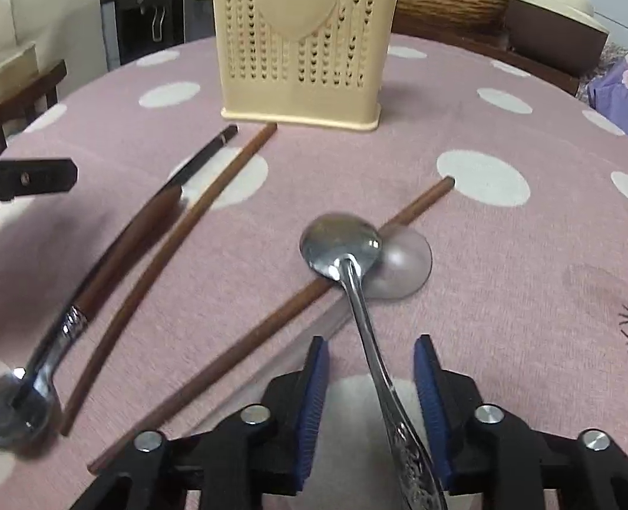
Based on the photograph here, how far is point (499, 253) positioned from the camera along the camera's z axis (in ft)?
0.584

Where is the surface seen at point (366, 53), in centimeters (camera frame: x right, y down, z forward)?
(3.2, -14.1, 22.4)

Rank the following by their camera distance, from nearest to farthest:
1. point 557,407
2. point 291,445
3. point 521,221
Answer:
point 291,445, point 557,407, point 521,221

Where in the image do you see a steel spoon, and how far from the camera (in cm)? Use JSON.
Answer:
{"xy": [341, 246], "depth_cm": 15.9}

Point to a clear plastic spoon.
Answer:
[406, 264]

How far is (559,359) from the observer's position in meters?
0.131

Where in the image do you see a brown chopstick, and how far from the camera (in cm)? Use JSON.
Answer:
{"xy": [264, 328], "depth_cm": 14.6}

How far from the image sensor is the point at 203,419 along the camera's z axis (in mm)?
120

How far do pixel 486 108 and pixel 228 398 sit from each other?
0.359 metres

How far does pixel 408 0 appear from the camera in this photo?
67.4cm

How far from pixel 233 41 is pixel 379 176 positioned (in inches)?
6.02

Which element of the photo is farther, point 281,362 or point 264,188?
point 264,188

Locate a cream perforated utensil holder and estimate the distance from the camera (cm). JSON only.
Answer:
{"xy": [306, 22], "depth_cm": 21.4}

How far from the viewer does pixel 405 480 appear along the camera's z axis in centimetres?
10.1

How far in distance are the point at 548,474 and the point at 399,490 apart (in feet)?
0.193

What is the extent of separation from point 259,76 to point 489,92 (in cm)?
28.1

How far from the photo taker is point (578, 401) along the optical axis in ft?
0.377

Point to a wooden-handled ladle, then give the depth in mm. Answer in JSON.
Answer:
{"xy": [76, 323], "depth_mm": 138}

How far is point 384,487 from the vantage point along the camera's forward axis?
102 millimetres

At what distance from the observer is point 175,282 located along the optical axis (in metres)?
0.165

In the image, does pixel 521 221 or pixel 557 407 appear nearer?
pixel 557 407

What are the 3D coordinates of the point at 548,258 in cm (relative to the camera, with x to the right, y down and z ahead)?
(13.2, 0.2, 17.5)
